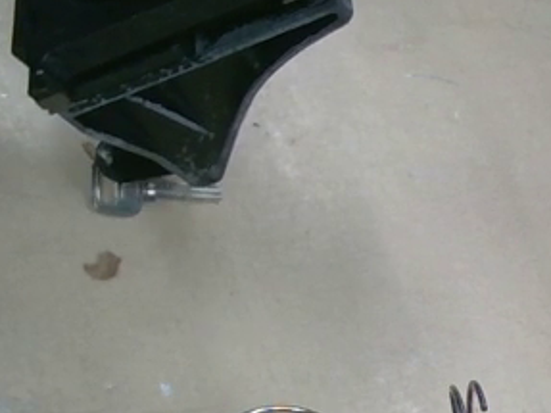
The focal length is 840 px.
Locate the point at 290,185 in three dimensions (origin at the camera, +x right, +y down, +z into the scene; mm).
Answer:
(8, -9, 397)

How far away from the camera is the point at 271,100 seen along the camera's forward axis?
0.409m

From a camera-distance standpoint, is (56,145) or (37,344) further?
(56,145)

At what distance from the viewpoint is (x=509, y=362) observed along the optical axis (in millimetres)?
391

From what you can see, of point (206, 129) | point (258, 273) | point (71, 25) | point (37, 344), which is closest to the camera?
point (71, 25)

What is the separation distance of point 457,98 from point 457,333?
0.411ft

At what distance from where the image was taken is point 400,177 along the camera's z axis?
0.411 meters

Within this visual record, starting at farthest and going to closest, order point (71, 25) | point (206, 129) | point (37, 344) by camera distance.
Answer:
point (37, 344) > point (206, 129) > point (71, 25)

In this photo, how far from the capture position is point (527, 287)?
1.338 ft

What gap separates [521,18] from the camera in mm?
464

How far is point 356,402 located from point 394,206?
9.7 centimetres

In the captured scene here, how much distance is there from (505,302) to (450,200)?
0.058 metres

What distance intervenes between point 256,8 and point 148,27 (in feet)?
0.098

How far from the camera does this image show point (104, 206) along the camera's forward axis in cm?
37.4

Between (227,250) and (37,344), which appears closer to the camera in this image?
(37,344)

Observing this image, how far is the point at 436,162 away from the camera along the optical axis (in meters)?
0.420

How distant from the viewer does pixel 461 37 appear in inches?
17.68

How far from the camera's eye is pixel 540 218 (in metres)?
0.423

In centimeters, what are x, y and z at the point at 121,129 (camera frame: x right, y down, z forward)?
(-4.9, -2.5, 30.9)

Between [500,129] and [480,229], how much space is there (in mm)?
60

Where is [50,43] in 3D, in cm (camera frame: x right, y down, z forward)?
(-6.1, -4.5, 26.8)
